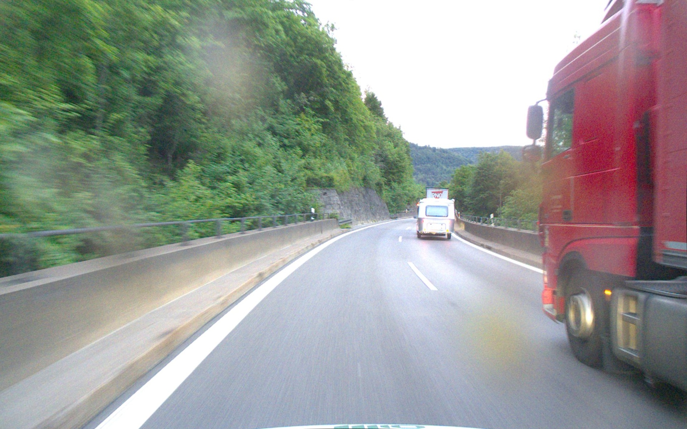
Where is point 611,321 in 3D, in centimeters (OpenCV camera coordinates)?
(250, 100, 551)

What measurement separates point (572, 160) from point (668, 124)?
1.69 m

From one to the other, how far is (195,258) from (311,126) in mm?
42768

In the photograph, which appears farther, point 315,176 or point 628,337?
point 315,176

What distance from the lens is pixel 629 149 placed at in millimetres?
5181

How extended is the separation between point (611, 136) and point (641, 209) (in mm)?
884

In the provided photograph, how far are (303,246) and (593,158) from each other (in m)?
16.2

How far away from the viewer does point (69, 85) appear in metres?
24.1

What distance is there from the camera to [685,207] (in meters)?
4.57

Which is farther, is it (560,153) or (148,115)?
(148,115)

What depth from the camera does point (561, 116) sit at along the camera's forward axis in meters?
6.34

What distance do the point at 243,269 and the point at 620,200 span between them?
9320mm

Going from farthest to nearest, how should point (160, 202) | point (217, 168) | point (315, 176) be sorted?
point (315, 176), point (217, 168), point (160, 202)

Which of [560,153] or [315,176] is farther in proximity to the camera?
[315,176]

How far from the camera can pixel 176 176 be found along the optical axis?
32.6 metres

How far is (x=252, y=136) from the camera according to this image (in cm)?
4317

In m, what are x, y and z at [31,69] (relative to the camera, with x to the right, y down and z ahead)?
(-10.65, -4.53, 19.38)

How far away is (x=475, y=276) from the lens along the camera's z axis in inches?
565

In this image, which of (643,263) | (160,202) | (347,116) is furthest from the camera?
(347,116)

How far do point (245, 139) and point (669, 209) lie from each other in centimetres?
3628

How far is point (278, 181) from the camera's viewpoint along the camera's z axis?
37903 millimetres

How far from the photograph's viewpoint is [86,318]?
559cm

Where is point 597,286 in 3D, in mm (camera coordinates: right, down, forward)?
(2567, 748, 5982)
